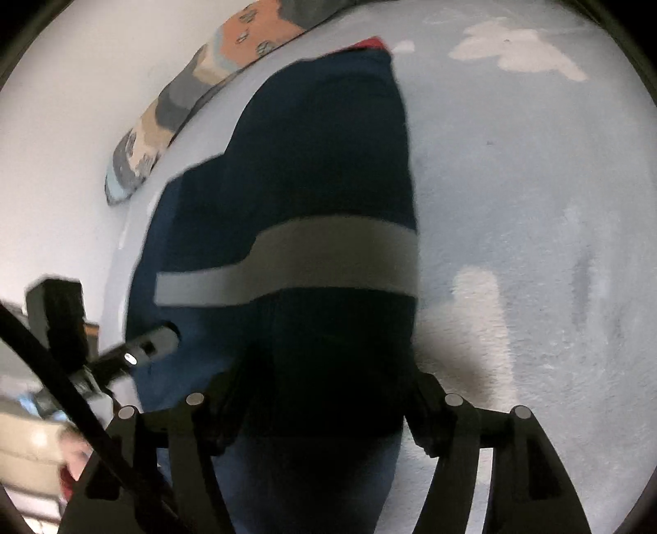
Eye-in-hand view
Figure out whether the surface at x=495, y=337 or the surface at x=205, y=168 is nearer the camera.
The surface at x=495, y=337, by the look of it.

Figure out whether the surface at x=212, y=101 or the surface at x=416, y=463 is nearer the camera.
The surface at x=416, y=463, by the look of it.

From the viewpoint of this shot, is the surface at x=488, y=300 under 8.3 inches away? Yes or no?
Yes

